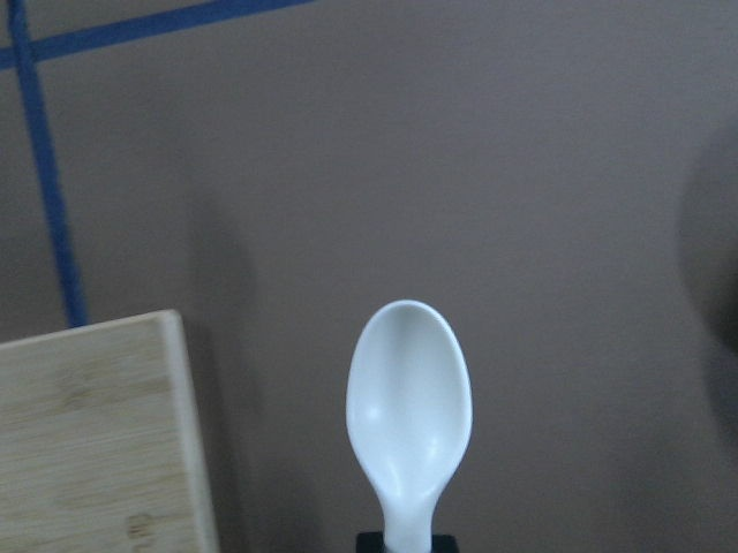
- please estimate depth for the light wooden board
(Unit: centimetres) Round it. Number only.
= 23
